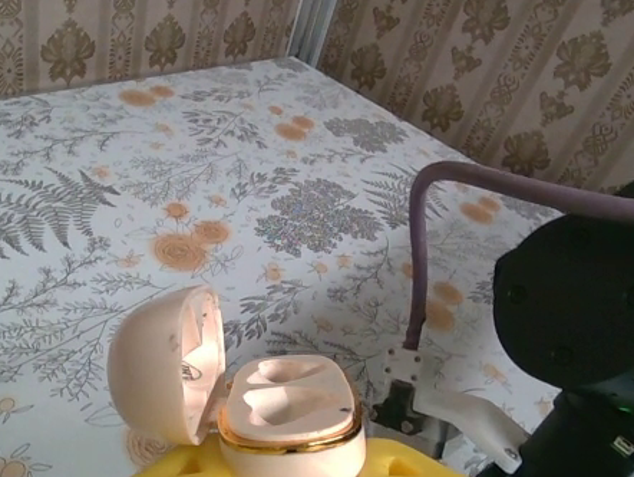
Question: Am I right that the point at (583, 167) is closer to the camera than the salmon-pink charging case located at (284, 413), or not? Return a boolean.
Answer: False

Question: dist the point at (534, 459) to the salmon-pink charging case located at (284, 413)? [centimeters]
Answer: 19.4 cm

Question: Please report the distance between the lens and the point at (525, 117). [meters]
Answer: 0.789 m

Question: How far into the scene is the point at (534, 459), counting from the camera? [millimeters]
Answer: 240 mm

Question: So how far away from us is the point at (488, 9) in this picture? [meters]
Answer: 0.777 m

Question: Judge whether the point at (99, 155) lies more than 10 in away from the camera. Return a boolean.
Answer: True

